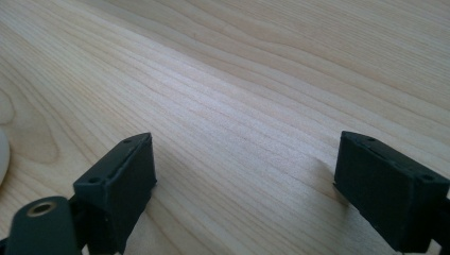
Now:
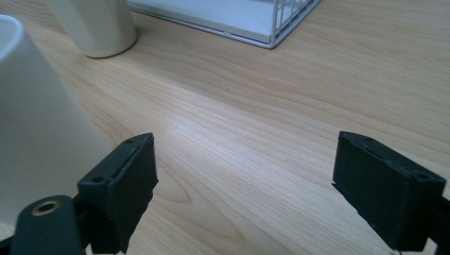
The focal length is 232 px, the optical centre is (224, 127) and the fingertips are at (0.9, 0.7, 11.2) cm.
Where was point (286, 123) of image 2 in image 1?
[274, 91]
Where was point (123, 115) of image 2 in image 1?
[35, 66]
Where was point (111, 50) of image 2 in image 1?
out of view
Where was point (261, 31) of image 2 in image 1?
out of view
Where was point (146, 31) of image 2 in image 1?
out of view
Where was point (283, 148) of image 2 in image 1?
[267, 129]
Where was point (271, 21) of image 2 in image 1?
out of view
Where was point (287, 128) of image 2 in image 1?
[275, 98]
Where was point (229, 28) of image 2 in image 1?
out of view
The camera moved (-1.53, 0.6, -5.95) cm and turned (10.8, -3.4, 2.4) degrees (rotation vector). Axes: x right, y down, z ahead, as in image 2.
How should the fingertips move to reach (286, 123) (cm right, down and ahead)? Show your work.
Match in image 1: (274, 91)
Lens distortion: small
Without the rotation = (274, 91) rotated by (-10.8, 3.4, -2.4) degrees = (287, 132)
Parallax in y = 132 - 123 = 9 px, too small to triangulate
Depth by eye ≈ 18.7 cm
Right of the camera = (x - centre x) · depth / focal length = (286 - 224) · 18.7 / 232 = 5.0 cm
Down from the camera = (y - centre y) · depth / focal length = (123 - 127) · 18.7 / 232 = -0.3 cm
Offset = (right, down, depth) - fingertips = (5.0, -0.3, 18.7) - (0.9, 0.7, 11.2) = (4.1, -1.0, 7.5) cm
Is that point where the fingertips would close? no
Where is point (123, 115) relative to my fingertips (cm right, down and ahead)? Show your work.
Match in image 1: (35, 66)
Lens distortion: small
Without the rotation = (35, 66) rotated by (-10.8, 3.4, -2.4) degrees = (60, 120)
Parallax in x = 60 - 123 = -63 px
Pixels from centre = 60 - 224 = -164 px
Depth = (focal length · move right - pixels from centre · move ahead) / parallax = (232 · (-1.53) - (-164) · (-5.95)) / (-63) = (-354.96 - 975.8) / (-63) = -1330.76 / (-63) = 21.1 cm
Right of the camera = (x - centre x) · depth / focal length = (123 - 224) · 21.1 / 232 = -9.2 cm
Down from the camera = (y - centre y) · depth / focal length = (115 - 127) · 21.1 / 232 = -1.1 cm
Offset = (right, down, depth) - fingertips = (-9.2, -1.1, 21.1) - (0.9, 0.7, 11.2) = (-10.1, -1.8, 9.9) cm
Is that point where the fingertips would close? no
